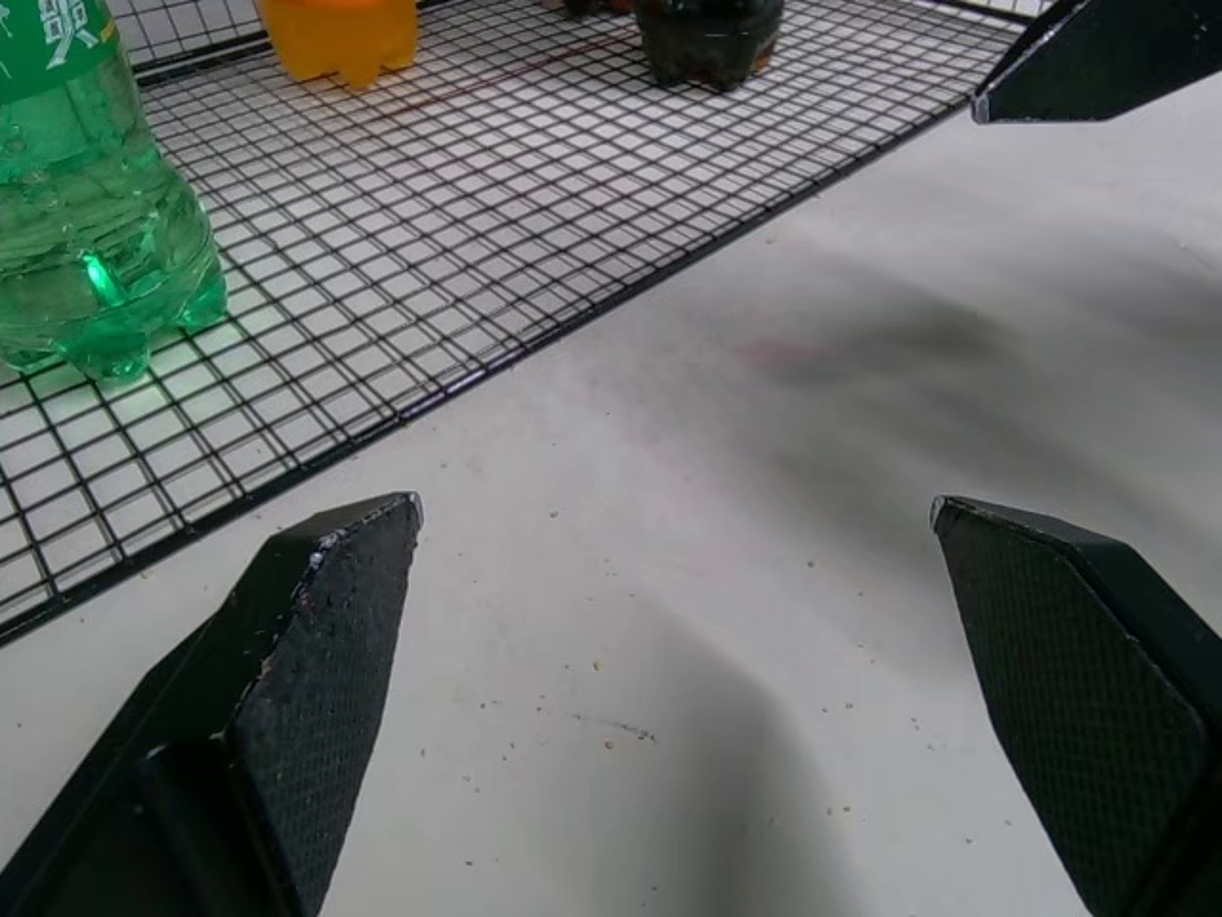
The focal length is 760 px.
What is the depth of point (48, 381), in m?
0.194
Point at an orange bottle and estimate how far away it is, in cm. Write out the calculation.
Location: (350, 39)
Edge pixels: (273, 44), (415, 44)
Apparent size = 415 - 273 = 142 px
True size: about 5.6 cm
Distance from the camera = focal length * true size / apparent size = 760 * 5.6 / 142 = 30.0 cm
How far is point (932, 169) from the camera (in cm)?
26.4
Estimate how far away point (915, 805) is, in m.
0.114
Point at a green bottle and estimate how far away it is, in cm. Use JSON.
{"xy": [107, 249], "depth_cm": 17.3}
